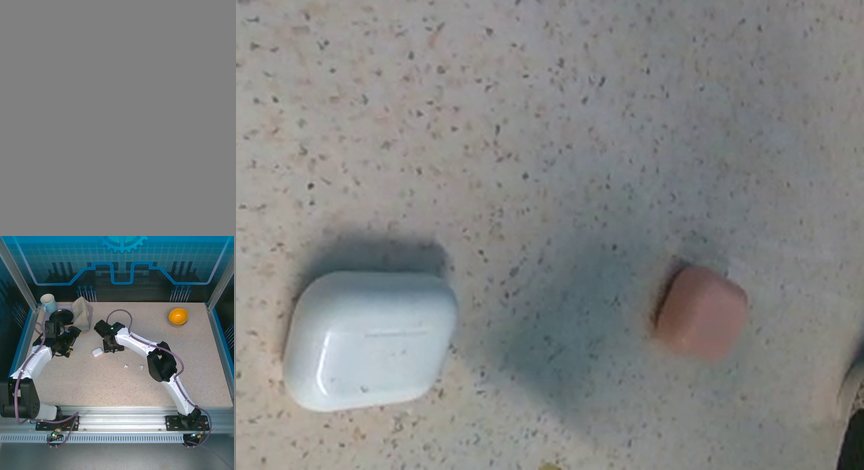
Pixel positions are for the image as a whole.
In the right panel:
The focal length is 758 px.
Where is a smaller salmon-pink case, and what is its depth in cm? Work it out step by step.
Position in the image: (700, 314)
Edge pixels: (685, 352), (718, 272)
Size in the image = sqrt((718 - 685)^2 + (352 - 272)^2) = 87 px
Real size ≈ 4.2 cm
Distance from the camera = focal length * real size / size in the image = 758 * 4.2 / 87 = 36.6 cm
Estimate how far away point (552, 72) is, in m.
0.28
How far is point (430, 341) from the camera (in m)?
0.25
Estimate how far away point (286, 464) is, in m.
0.25
